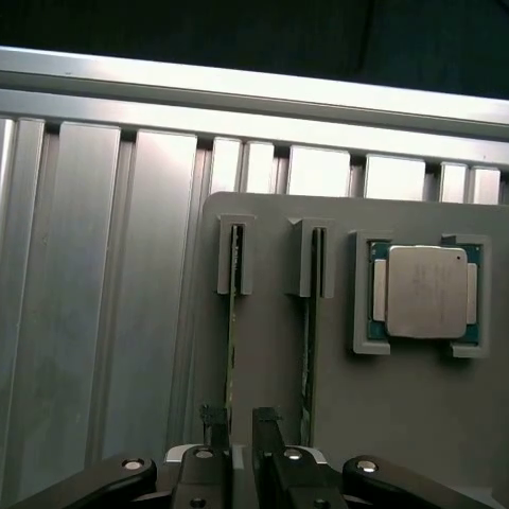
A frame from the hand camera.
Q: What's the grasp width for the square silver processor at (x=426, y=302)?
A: That'd be about 3.7 centimeters.
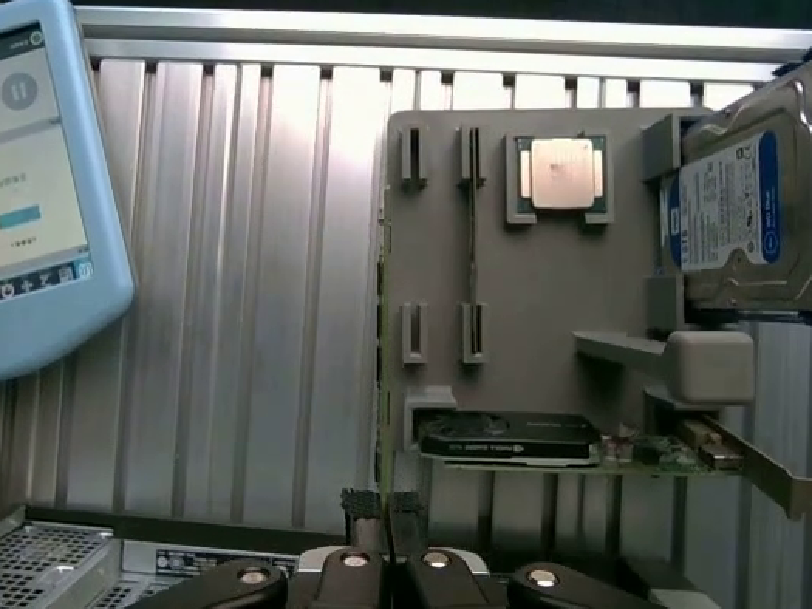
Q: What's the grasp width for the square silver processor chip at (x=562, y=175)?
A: That'd be about 4.9 centimeters.
